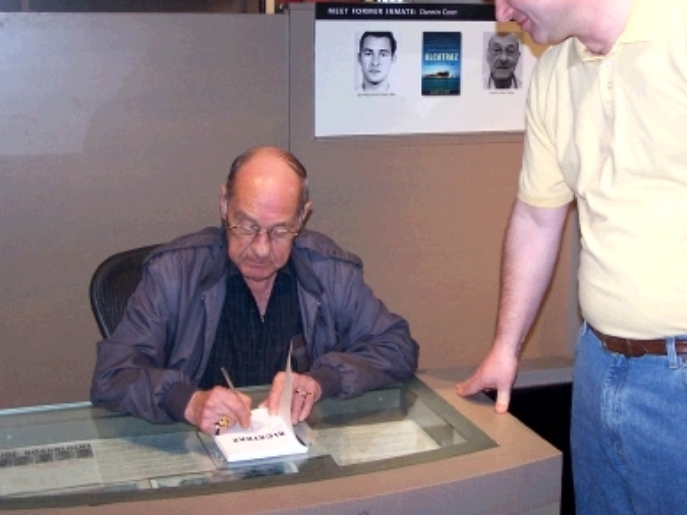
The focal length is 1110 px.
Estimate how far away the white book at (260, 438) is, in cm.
173.2
